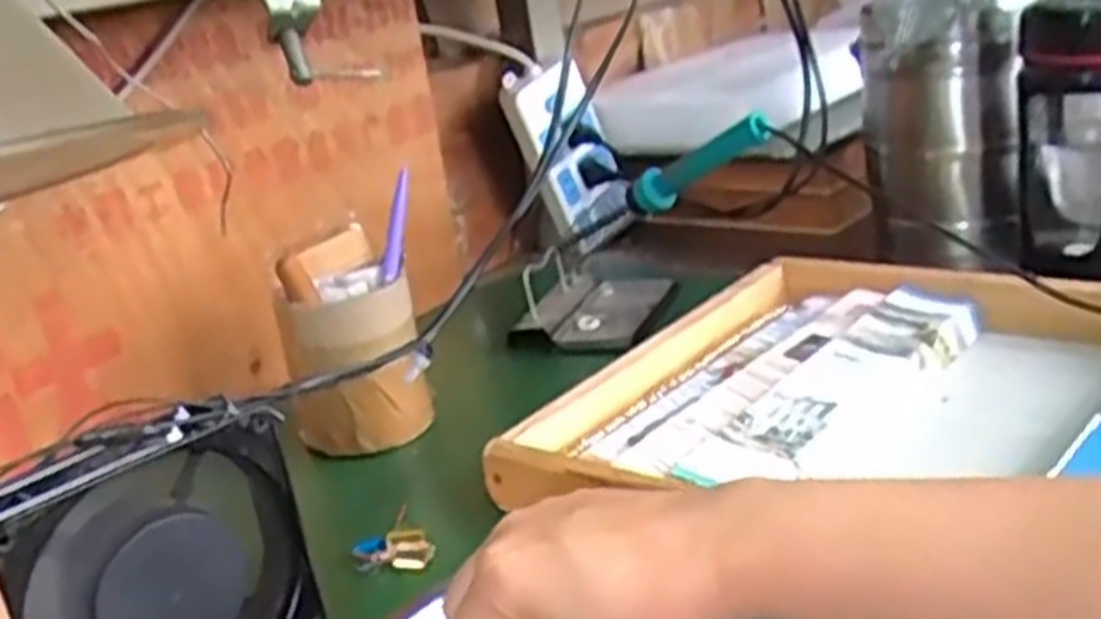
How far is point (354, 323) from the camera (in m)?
0.640
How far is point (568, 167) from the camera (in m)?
0.938
